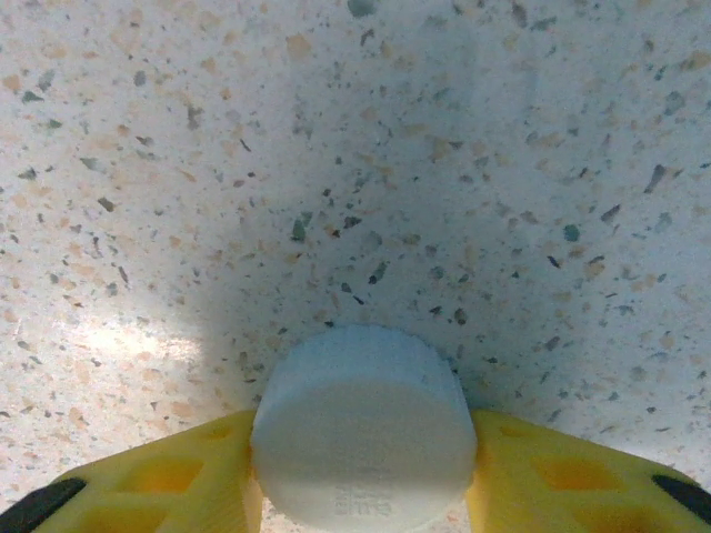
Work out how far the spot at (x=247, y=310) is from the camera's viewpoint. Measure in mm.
That's 84 mm.
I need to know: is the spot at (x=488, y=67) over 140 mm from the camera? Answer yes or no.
No.
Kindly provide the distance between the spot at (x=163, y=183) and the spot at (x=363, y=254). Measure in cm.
About 3.7 cm apart.
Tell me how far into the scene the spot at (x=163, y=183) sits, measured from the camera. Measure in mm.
Looks like 75 mm.
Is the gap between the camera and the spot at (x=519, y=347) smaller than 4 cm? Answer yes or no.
No.
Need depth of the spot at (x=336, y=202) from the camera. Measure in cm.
Depth: 7.5 cm.
